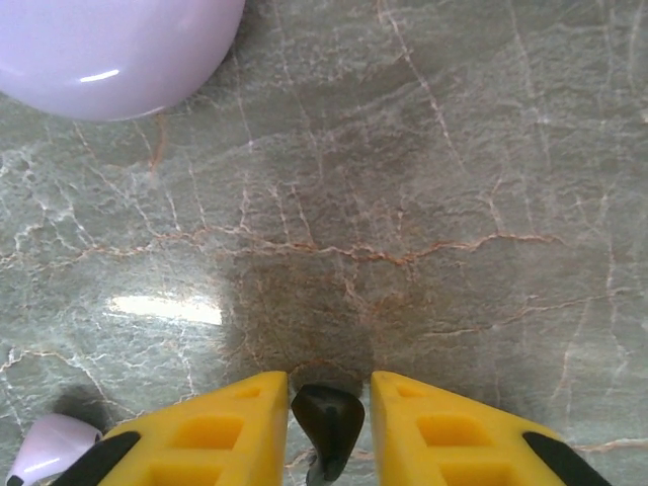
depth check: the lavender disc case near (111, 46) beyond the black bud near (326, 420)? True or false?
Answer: false
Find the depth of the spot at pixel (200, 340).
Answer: Roughly 3.6 inches.
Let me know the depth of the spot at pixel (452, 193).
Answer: 3.0 inches from the camera.
